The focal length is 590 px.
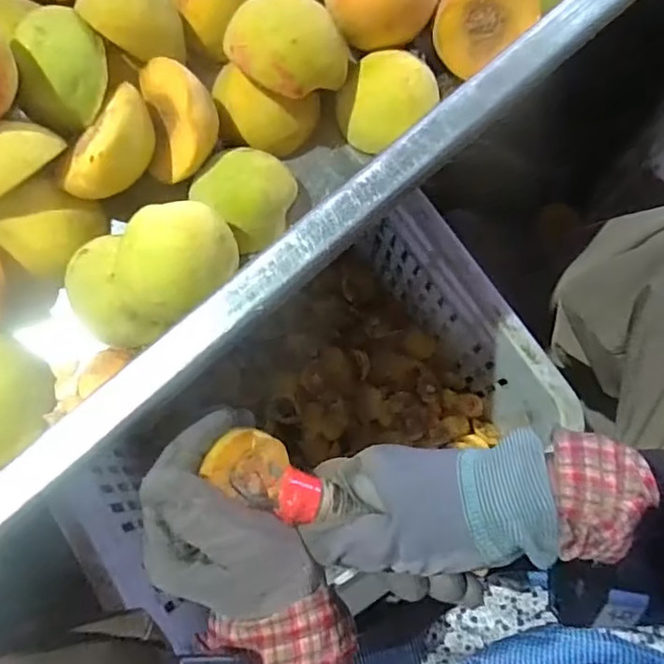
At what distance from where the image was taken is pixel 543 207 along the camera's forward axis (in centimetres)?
76.4

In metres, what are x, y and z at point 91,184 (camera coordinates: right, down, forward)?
(-0.118, -0.072, 0.286)

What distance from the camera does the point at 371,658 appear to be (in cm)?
44.8

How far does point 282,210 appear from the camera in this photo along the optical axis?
307mm

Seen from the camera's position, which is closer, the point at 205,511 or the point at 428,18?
the point at 205,511

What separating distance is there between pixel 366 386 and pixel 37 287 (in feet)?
1.130

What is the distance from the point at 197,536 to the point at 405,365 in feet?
1.193

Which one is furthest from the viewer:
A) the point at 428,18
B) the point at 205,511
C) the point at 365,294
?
the point at 365,294

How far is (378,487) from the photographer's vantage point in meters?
0.280

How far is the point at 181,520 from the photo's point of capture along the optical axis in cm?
25.3

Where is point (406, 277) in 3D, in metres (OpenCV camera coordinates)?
(0.071, -0.052, 0.555)

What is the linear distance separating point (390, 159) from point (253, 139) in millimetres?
80

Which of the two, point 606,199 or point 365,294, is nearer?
point 365,294

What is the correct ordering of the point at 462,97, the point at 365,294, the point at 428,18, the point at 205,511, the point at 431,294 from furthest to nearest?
the point at 365,294
the point at 431,294
the point at 428,18
the point at 462,97
the point at 205,511

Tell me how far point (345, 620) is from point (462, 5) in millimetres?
324

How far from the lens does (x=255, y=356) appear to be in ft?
2.077

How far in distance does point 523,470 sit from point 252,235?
0.175m

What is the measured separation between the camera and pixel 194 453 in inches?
10.67

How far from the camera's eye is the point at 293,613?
0.272 metres

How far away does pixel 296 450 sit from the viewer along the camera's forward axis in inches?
22.75

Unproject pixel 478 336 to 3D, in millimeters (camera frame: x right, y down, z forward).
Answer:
(122, 4, 487)

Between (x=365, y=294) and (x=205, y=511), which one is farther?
(x=365, y=294)

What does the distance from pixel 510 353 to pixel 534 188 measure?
392 mm
